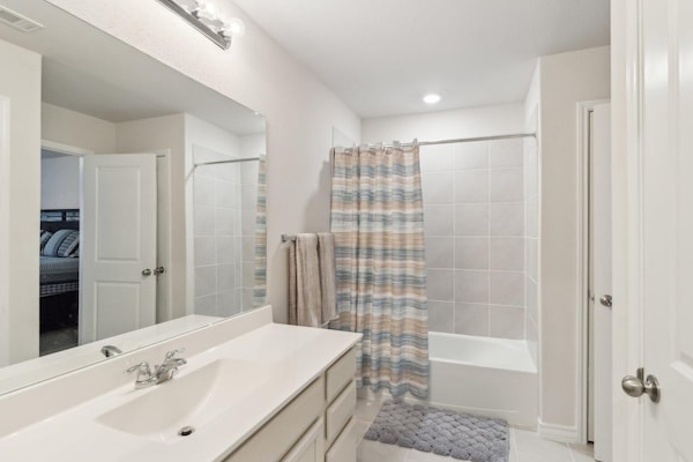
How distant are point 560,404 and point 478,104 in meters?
2.37

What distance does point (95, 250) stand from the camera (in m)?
1.04

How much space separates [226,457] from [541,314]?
1963mm

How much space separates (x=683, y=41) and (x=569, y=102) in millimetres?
1557

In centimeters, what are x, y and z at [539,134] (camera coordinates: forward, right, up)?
(209, 123, 61)

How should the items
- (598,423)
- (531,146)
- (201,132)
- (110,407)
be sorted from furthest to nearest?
(531,146), (598,423), (201,132), (110,407)

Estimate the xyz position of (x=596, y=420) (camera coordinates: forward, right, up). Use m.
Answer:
(1.81, 1.39, -1.06)

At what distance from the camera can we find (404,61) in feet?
7.14

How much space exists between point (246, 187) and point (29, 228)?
896mm

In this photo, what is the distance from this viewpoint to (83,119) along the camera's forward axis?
41.1 inches

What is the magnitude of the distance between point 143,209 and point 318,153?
143 centimetres

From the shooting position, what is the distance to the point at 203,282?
4.75ft

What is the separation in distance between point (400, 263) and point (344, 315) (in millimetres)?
589

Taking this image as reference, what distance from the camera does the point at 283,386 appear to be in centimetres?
105

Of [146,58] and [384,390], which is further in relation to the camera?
[384,390]

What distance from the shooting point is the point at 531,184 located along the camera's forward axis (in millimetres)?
2457

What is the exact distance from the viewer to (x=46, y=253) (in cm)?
92

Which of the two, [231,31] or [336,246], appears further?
[336,246]

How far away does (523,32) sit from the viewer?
1.84 meters

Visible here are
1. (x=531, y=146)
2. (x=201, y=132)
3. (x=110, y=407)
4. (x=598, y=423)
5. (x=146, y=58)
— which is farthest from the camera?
(x=531, y=146)

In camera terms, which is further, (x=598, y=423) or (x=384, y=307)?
(x=384, y=307)

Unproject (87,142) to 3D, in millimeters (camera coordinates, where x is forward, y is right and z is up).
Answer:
(1046, -796, 271)

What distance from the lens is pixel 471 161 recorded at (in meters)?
2.97
